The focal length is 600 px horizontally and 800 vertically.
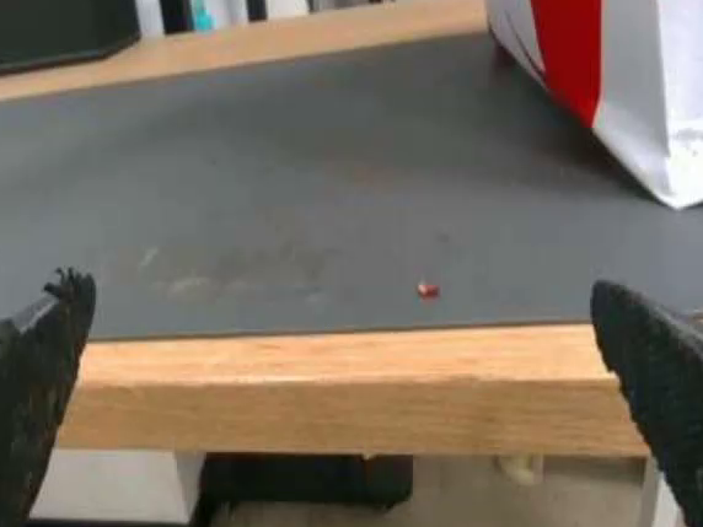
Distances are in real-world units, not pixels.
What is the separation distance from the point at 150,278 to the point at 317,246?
0.262 ft

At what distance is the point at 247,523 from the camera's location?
123.3cm

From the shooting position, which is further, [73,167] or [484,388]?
[73,167]

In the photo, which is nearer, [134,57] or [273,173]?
[273,173]

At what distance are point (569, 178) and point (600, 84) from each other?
3.6 cm

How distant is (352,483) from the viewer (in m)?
1.219

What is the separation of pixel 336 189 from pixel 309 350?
0.114 m

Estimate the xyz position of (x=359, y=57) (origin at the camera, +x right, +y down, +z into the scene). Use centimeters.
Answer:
(0.6, -14.0, 55.1)

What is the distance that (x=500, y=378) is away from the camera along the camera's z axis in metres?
0.211

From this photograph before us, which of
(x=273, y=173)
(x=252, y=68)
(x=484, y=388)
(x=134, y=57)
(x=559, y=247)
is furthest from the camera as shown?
(x=134, y=57)

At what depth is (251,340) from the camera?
236 mm

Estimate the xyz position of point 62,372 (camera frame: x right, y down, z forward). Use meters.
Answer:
(-0.054, 0.015, 0.106)

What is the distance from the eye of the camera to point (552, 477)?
1262 millimetres

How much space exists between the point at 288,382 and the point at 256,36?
1.835ft

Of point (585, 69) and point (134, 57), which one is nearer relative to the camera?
point (585, 69)

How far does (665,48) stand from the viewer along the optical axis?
10.05 inches

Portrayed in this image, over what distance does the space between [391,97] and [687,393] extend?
14.18 inches

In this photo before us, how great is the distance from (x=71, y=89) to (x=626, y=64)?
1.806 feet

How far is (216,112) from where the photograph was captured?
474 millimetres

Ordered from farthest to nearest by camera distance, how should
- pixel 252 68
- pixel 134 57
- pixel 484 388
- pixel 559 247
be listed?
pixel 134 57 > pixel 252 68 > pixel 559 247 > pixel 484 388

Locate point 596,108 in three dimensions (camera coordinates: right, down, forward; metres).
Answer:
(0.114, -0.054, 0.293)

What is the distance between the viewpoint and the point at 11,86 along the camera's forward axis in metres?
0.697

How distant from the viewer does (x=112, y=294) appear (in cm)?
26.8
